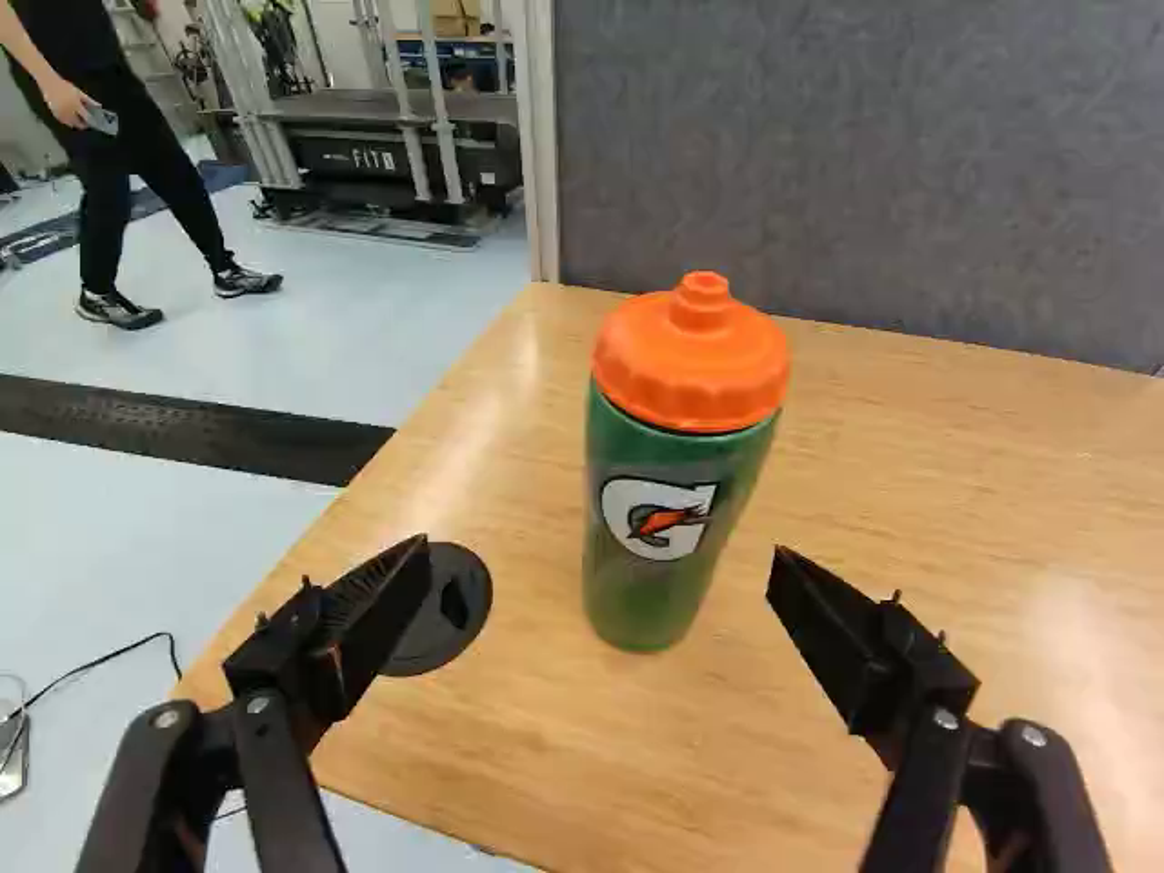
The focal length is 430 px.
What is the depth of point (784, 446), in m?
0.408
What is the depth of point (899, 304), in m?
0.579
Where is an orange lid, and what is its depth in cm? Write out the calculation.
Pixel: (693, 362)
Endpoints: (593, 351), (788, 351)
Span in pixels = 788 - 593 = 195 px
True span: about 6.5 cm
Distance from the camera = focal length * true span / span in pixels = 430 * 6.5 / 195 = 14.3 cm
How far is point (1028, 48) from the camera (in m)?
0.394
